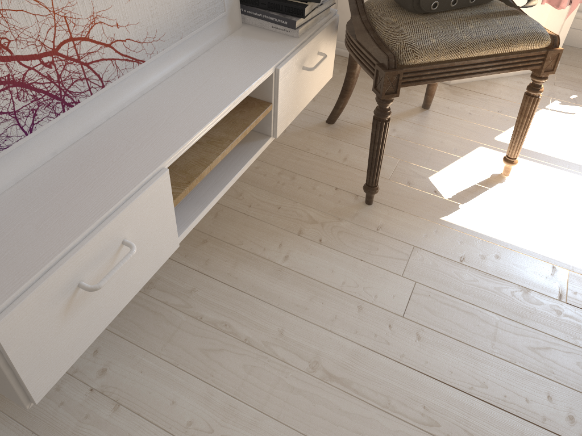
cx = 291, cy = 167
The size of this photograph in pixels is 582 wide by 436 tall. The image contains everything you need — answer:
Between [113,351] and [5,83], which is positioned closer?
[5,83]

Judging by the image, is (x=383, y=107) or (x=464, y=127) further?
(x=464, y=127)

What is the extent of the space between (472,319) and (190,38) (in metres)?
0.89

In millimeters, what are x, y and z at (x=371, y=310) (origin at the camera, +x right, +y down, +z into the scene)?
(186, 328, 1151)

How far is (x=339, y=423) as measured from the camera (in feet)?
3.12

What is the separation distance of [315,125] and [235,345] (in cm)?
86

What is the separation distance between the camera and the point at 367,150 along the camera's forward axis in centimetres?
162

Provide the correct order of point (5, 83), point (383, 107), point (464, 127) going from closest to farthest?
point (5, 83), point (383, 107), point (464, 127)

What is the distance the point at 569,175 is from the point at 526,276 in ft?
1.62

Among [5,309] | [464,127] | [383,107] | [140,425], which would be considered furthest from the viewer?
[464,127]

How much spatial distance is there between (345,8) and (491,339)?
138cm

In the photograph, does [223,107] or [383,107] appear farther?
[383,107]

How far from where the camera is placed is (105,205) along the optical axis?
0.75m

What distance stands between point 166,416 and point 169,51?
28.3 inches

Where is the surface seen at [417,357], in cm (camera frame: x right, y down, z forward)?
(27, 40, 107)

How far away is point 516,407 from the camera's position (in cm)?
99

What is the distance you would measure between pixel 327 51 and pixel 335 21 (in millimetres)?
81

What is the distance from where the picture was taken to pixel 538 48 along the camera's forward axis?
129 cm

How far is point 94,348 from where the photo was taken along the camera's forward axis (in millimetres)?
1047

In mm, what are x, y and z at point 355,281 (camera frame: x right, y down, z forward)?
(156, 276, 1211)

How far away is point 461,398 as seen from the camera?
1.00 m

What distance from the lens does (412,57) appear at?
1170mm

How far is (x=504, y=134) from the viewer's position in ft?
5.67
